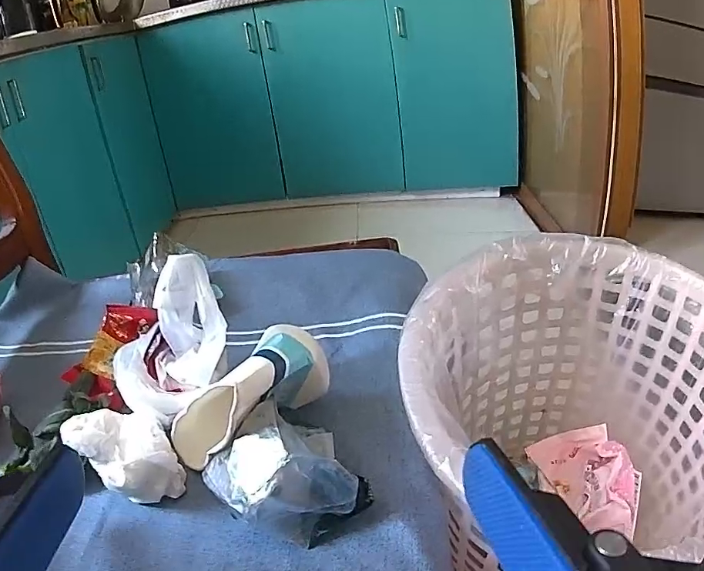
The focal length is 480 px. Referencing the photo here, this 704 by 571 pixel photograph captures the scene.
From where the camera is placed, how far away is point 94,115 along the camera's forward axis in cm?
109.4

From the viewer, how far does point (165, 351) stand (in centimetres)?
25.1

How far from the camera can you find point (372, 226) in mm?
1508

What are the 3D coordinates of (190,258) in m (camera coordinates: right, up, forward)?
(-0.086, 0.015, 0.245)

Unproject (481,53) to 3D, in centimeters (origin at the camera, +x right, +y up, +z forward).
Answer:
(44.1, 74.6, 136.9)

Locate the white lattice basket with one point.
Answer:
(669,369)

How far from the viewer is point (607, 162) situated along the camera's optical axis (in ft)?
3.094

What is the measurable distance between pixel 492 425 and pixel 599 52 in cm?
91.0

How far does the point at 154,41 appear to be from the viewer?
1325mm

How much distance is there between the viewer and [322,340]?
34.1 cm

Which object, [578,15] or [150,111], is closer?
[578,15]

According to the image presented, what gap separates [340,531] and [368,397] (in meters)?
0.094

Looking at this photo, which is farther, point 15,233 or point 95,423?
point 15,233

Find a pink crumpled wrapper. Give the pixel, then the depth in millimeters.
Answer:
(588, 465), 333 millimeters

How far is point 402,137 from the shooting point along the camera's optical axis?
5.004 ft

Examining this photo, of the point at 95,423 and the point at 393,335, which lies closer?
the point at 95,423

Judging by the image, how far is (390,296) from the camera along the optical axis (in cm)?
37.9

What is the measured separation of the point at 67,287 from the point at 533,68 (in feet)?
4.609
